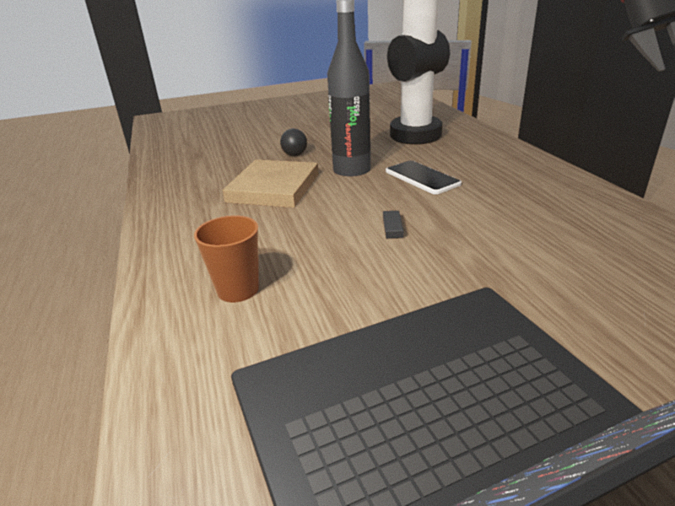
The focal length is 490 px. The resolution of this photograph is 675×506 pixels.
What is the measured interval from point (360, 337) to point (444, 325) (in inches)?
3.71

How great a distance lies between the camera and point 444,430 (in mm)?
423

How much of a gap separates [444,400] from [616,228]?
1.481 feet

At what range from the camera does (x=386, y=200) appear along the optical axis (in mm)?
845

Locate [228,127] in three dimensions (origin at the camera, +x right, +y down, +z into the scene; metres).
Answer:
(-0.281, -0.322, 1.254)

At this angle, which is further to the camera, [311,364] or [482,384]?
[311,364]

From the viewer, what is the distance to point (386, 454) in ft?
1.334

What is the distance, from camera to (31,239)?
2.486 m

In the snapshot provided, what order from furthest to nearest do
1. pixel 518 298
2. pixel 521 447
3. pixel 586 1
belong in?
pixel 586 1, pixel 518 298, pixel 521 447

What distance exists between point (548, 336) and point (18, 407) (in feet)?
5.379

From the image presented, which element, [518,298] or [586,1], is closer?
[518,298]

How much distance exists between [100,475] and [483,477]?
320mm

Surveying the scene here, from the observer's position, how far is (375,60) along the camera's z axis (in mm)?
1989

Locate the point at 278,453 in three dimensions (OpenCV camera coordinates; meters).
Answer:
(-0.051, 0.170, 0.414)

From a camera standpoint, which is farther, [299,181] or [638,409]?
[299,181]

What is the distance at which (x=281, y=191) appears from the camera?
2.754 ft

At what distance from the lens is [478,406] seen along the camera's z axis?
44.4 cm

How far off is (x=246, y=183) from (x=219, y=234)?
0.267m

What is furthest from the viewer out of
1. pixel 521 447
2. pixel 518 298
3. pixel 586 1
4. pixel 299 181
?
pixel 586 1

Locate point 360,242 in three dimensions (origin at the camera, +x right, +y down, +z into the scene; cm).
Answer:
(3.5, -1.6, 72.8)

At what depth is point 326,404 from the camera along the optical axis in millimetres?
456

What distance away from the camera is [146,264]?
70.7 centimetres

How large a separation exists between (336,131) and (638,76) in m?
1.693
